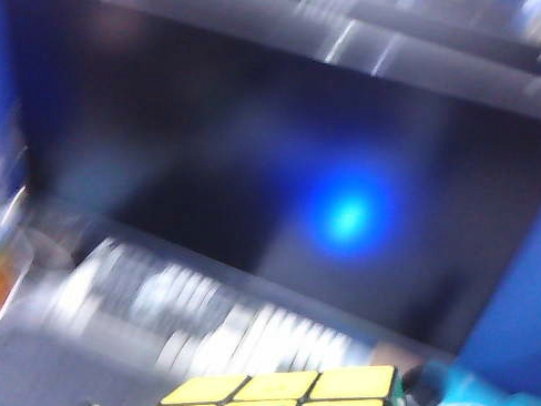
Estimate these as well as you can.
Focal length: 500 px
The 3D distance between pixel <83, 30> and pixel <330, 245> comes to 0.382 metres.
The 3D distance between pixel <415, 110> and pixel <308, 404> comes to 0.424 metres.
The 3D distance between pixel <356, 387> and pixel <514, 70> comes to 0.480 metres.
Weighing pixel <356, 387> against pixel <330, 245> for camera distance, the nearer is pixel <356, 387>.
The estimated depth of pixel <514, 70> from the camera is 0.498 metres.
